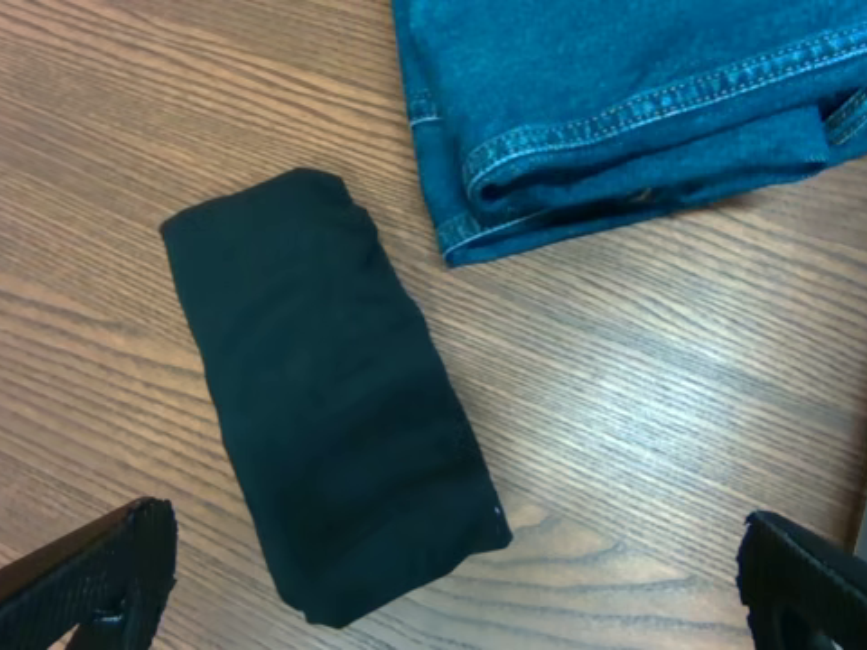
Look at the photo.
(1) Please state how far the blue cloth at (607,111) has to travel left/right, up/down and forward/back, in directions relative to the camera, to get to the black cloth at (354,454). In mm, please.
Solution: Left by 97 mm, then down by 132 mm, then forward by 22 mm.
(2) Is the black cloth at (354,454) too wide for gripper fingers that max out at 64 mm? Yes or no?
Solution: Yes.
